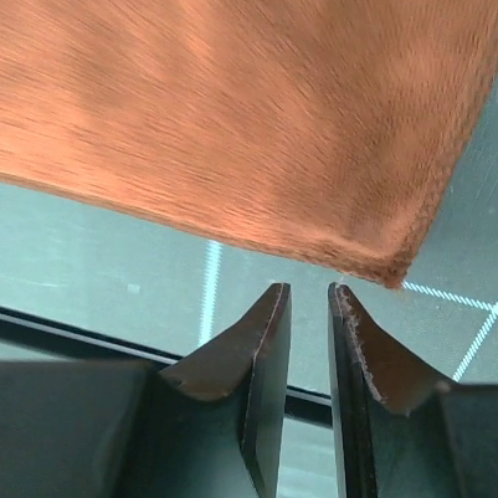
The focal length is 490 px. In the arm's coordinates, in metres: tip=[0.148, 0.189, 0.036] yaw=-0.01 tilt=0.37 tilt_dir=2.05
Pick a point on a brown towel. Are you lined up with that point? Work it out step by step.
Brown towel: pixel (277, 97)
Spot straight below the gripper: (322, 251)
Gap right in the image ≈ -0.015 m
Gap up in the image ≈ 0.053 m
Image right, in the arm's axes = (cos(yaw), sin(yaw)) = (cos(-0.01), sin(-0.01)) = (1.000, -0.010)
Image up, in the arm's axes = (-sin(yaw), cos(yaw)) = (0.010, 1.000)
Move = gap right · image right + gap up · image up = -0.015 · (1.000, -0.010) + 0.053 · (0.010, 1.000) = (-0.014, 0.053) m
Goal = tip + move = (0.148, 0.189) + (-0.014, 0.053) = (0.134, 0.242) m
Distance to move = √((-0.014)² + 0.053²) = 0.055 m
Lined up (within 0.02 m)? 0.055 ≥ 0.02, so no
